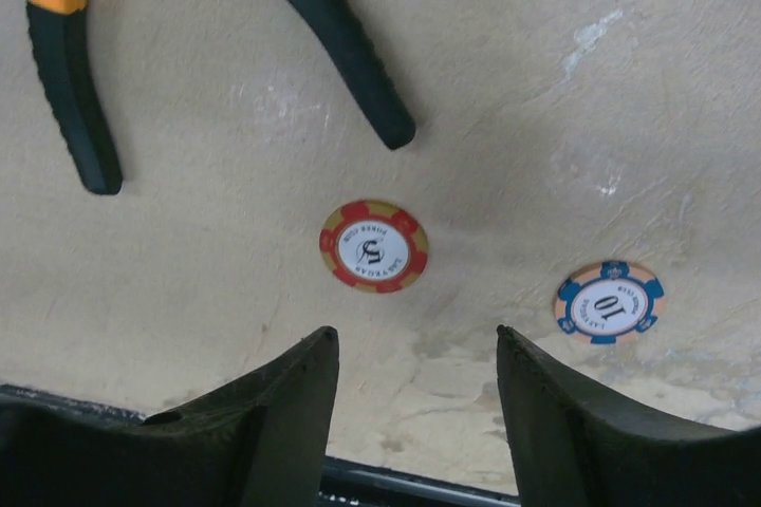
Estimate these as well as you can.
To line the gripper up with the pliers, it needs to move 9.7 cm left.
To line the gripper up with the chip near column 610, row 296, it needs to move 7.2 cm right.
The pliers lies ahead of the gripper tips, along the gripper axis, by 4.7 cm.
Projected onto the approach axis, the distance from the fingertips to the chip near column 610, row 296 comes to 2.5 cm.
